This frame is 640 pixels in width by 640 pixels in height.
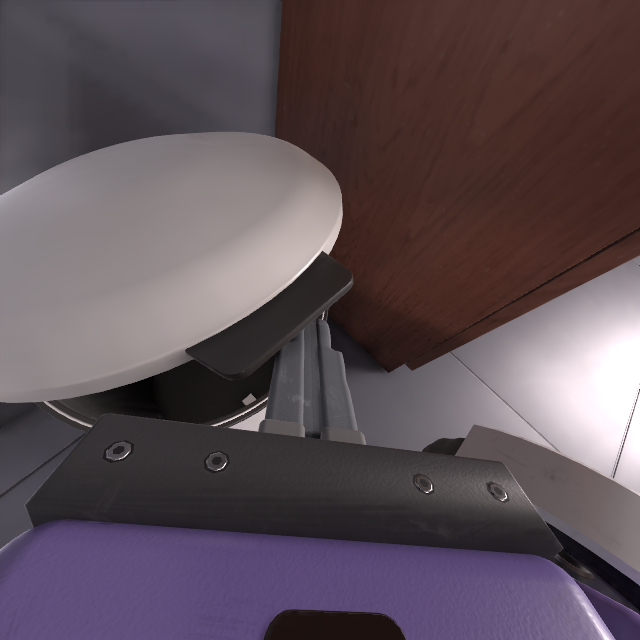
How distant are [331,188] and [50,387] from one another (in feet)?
0.528

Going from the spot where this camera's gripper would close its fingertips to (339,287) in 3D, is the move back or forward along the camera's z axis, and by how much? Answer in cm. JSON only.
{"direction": "back", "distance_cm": 3.1}

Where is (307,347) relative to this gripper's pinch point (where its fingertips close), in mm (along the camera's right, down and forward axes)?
(3, 1, -33)

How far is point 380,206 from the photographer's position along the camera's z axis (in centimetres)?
36.3

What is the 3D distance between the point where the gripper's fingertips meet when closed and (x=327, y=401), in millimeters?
65

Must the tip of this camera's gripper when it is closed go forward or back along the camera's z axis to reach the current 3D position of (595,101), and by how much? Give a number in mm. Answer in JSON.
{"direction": "forward", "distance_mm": 37}

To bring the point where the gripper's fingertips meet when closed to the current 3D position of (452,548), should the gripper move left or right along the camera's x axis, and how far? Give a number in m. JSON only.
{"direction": "right", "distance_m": 0.033}

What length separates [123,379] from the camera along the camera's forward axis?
10.6cm

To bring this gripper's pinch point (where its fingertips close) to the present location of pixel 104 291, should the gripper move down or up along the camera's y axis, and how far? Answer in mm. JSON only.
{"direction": "up", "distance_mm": 21}

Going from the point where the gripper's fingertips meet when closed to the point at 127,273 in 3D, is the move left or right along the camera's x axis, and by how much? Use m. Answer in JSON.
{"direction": "left", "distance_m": 0.066}

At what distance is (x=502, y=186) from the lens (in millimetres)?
256

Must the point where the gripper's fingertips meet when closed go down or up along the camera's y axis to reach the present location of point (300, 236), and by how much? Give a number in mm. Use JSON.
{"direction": "up", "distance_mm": 50}

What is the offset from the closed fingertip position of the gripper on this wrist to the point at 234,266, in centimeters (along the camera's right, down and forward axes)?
(-2.7, -3.3, -3.6)

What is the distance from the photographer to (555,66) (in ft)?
0.632

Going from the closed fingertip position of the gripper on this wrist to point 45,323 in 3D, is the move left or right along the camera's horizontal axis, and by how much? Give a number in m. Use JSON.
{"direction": "left", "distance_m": 0.091}

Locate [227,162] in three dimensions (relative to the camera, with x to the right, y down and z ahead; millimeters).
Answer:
(-51, -86, 156)

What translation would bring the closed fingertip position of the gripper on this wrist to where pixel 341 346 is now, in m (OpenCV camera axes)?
(0.055, 0.047, 0.467)

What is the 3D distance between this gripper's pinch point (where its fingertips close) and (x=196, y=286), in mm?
63

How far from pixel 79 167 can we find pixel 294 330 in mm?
166

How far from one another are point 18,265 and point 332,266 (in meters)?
0.129
